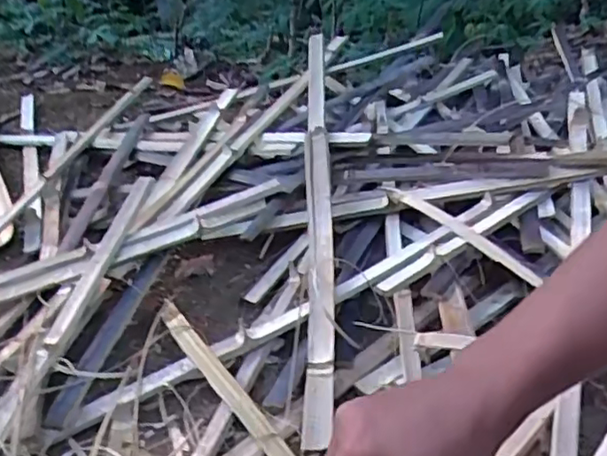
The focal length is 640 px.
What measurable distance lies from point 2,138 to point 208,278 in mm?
862

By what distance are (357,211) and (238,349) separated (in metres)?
0.320

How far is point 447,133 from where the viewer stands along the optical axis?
1057 mm

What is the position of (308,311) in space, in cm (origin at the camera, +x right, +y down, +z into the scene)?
(0.7, 11.8, 89.9)

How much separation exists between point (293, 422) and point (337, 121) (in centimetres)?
78.7

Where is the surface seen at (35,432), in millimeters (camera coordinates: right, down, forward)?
(-334, 255, 787)

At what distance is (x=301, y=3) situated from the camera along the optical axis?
7.035ft

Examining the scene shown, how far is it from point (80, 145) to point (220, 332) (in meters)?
0.712

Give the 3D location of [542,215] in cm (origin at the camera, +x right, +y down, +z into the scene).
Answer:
(35.8, -1.9, 97.2)

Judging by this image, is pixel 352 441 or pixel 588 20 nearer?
pixel 352 441

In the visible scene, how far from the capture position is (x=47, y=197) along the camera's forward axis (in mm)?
1225

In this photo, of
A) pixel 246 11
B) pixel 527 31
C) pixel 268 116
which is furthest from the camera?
pixel 246 11

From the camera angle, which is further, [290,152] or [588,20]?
[588,20]

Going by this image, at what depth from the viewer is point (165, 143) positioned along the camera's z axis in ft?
4.466

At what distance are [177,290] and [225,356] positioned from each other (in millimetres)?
214

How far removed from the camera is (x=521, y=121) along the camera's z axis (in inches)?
46.52

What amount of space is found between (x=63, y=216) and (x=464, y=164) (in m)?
0.748

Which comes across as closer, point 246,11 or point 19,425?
point 19,425

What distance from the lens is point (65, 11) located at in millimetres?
2512

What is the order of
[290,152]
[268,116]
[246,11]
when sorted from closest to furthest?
[290,152], [268,116], [246,11]

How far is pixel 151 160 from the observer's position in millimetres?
1332

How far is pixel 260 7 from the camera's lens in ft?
8.333

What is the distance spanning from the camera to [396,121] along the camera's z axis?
1.297 metres
